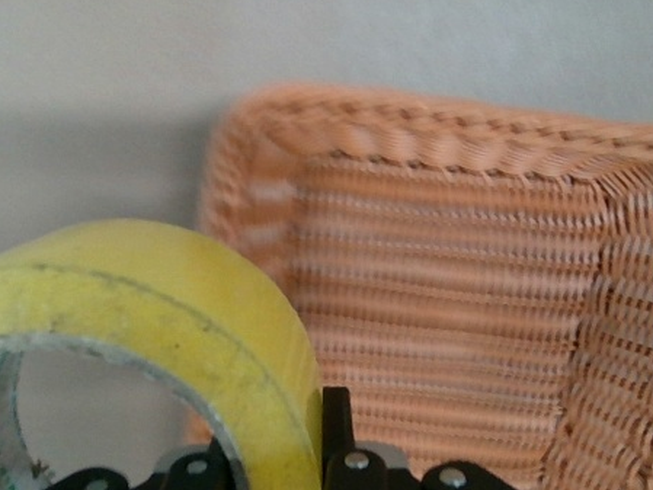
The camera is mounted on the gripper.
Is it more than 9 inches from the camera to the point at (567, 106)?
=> Yes.
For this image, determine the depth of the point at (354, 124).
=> The distance between the lens and the point at (354, 124) is 9.5 inches.
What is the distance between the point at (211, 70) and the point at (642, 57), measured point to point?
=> The distance of the point at (211, 70) from the point at (642, 57) is about 8.8 inches.
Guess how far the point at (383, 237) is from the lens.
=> The distance between the lens and the point at (383, 237) is 12.0 inches.
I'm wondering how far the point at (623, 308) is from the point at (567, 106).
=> The distance of the point at (567, 106) from the point at (623, 308) is about 4.4 inches.
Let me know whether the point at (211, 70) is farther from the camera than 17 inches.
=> No.
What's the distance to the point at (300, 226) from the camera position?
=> The point at (300, 226) is at a depth of 11.9 inches.
